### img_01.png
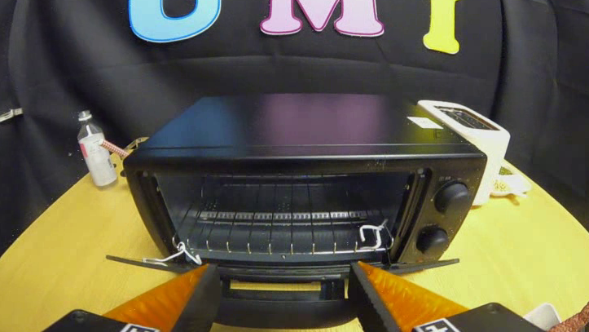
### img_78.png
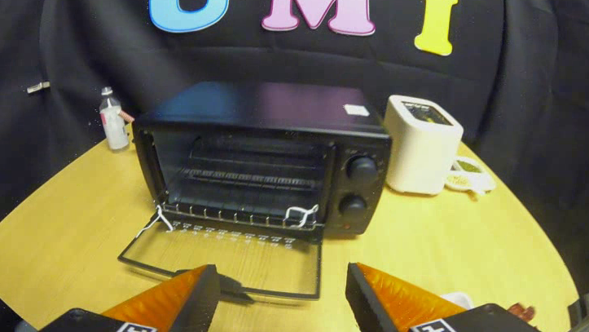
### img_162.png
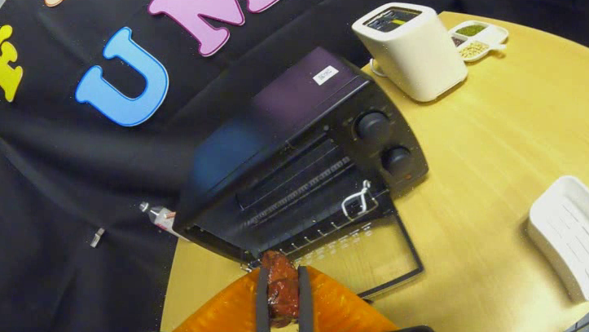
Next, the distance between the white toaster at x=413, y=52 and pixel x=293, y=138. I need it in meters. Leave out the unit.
0.254
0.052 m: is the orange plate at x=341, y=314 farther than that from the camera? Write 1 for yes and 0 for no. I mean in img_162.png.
1
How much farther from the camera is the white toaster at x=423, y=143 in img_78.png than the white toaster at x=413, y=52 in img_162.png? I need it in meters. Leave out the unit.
0.088
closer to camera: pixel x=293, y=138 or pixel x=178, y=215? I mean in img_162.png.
pixel x=293, y=138
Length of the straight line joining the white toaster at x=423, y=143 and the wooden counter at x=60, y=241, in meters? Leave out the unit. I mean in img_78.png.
0.671
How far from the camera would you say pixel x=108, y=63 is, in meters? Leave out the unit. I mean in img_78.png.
0.696
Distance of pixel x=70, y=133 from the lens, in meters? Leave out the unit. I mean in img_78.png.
0.723
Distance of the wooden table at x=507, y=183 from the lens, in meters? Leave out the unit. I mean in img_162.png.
0.246
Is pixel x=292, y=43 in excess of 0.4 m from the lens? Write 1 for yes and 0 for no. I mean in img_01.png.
1
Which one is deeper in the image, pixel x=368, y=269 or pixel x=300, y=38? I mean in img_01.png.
pixel x=300, y=38
